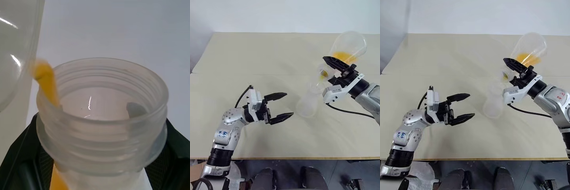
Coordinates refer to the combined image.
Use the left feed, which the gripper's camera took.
the spot at (x=44, y=149) z-depth: 65 millimeters.
the spot at (x=39, y=120) depth: 70 millimeters.
dist the spot at (x=164, y=178) to the spot at (x=44, y=149): 53 millimeters.
the spot at (x=37, y=136) z-depth: 65 millimeters.
